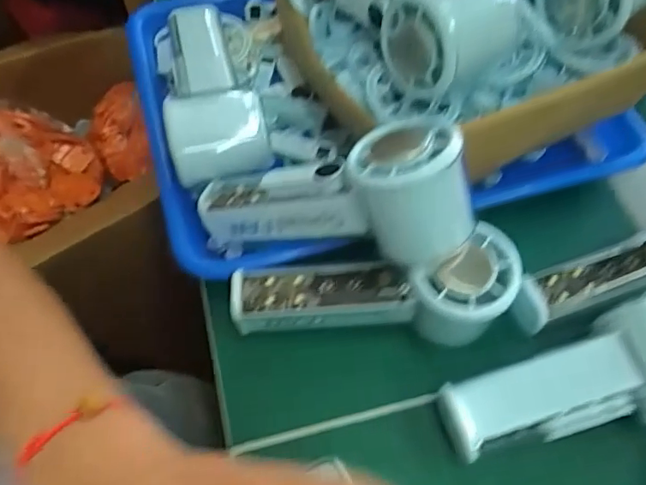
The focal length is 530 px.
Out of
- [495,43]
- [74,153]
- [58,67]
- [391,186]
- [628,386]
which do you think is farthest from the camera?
[58,67]

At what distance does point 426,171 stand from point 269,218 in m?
0.101

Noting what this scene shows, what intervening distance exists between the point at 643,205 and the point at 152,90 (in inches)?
14.01

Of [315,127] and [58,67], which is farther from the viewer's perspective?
[58,67]

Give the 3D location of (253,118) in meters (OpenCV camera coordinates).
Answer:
(-0.042, -0.074, 0.314)

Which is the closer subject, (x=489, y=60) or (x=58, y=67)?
(x=489, y=60)

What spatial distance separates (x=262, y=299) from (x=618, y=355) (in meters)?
0.192

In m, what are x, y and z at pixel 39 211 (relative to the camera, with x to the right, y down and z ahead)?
(-0.335, -0.037, 0.622)

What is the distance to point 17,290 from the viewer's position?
0.259 m

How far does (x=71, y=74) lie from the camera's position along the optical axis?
30.73 inches

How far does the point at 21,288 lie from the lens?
0.855 feet

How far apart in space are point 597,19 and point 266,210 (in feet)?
0.745

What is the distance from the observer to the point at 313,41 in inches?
13.51

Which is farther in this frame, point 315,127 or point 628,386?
point 315,127

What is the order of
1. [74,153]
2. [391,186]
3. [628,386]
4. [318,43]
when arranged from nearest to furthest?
[391,186] → [628,386] → [318,43] → [74,153]

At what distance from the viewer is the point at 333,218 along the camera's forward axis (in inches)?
11.13

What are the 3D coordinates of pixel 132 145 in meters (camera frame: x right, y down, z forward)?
(-0.268, -0.137, 0.737)

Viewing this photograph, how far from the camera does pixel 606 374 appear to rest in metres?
0.274

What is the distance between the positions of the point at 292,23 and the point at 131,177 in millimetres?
444

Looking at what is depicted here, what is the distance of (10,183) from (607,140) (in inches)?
24.89

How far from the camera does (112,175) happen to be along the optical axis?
2.418 feet

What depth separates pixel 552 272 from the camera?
30.3cm

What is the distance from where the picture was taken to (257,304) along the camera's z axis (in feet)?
0.946
